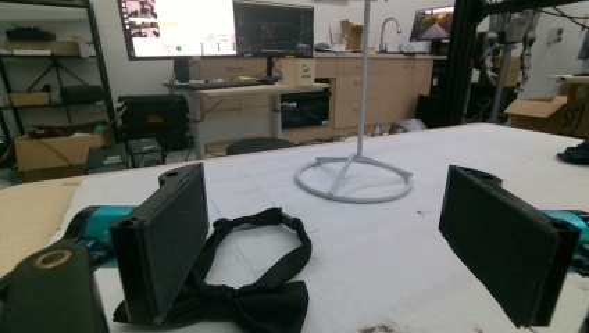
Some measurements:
Camera-to-point at (x=372, y=318) range in centimetres?

~16.2 cm.

Camera-to-point at (x=496, y=45) range in centimetres?

~329.8 cm.

Camera-to-point at (x=403, y=149) range in centimetres?

~47.7 cm.

